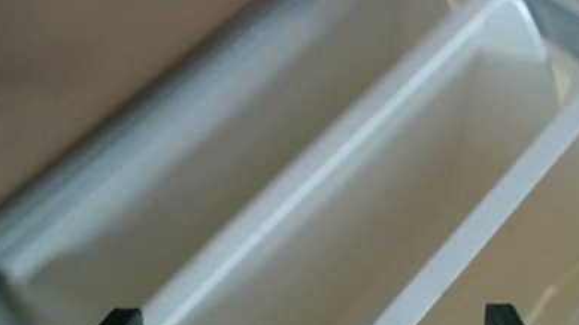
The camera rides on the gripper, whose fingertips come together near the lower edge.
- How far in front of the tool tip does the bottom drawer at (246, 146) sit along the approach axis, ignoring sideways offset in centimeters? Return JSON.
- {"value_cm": 13.1}
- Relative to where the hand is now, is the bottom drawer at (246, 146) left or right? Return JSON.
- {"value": "left"}
